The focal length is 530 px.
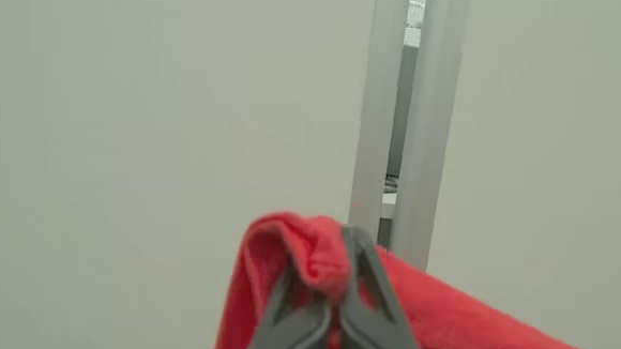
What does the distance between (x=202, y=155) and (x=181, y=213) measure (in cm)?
5.4

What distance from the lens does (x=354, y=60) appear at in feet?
1.54

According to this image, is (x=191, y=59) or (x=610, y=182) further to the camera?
(x=610, y=182)

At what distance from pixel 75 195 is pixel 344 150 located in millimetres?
234

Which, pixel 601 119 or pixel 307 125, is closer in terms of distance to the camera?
pixel 307 125

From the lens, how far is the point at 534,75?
0.50 metres

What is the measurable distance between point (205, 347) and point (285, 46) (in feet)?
0.91

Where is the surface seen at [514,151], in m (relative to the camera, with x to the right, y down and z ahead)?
(0.199, -0.023, 0.507)

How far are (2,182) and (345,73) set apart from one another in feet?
0.99

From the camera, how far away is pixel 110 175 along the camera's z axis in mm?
440

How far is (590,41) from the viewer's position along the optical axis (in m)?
0.51

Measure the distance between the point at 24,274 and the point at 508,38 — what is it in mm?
479

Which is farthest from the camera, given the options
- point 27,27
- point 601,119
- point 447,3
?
point 601,119

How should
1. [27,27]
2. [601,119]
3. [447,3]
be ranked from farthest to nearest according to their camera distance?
[601,119] > [447,3] > [27,27]

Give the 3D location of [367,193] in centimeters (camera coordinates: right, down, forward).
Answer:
(5.4, 1.7, 48.4)

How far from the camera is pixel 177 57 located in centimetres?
44.2

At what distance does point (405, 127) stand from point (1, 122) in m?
0.34

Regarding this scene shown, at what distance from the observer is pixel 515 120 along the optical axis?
503mm

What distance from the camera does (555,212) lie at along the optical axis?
52.2 cm

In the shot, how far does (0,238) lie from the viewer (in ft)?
1.40

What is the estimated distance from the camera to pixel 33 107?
1.390ft

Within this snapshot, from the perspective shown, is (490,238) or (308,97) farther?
(490,238)

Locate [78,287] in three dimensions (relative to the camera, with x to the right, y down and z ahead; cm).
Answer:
(-19.9, 9.7, 44.1)
